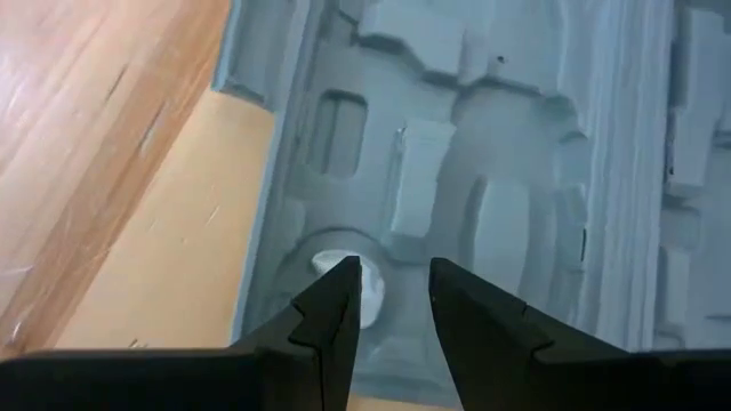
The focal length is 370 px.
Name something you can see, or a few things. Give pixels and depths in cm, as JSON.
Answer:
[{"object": "recessed floor", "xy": [394, 260], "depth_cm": 13.5}]

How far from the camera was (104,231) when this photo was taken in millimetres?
133

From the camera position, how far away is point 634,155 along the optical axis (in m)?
0.138

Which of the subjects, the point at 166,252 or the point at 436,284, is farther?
the point at 166,252

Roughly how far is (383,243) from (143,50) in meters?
0.119

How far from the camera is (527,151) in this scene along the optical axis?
5.85 inches

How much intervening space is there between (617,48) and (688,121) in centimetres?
4.1

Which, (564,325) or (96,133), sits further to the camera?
(96,133)

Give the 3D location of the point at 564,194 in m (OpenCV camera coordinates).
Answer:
(0.078, -0.006, 0.146)

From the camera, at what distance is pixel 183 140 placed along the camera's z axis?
0.140 metres

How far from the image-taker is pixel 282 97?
12.6cm

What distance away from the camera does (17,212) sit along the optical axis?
130 millimetres

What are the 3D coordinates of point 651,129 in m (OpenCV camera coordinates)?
(0.107, -0.030, 0.139)

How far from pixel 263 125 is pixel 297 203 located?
0.122 ft

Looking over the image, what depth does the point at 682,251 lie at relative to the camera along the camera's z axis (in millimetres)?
145

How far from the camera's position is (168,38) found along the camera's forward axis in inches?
5.66

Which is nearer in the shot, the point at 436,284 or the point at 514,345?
the point at 514,345

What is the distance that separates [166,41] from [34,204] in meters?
0.077
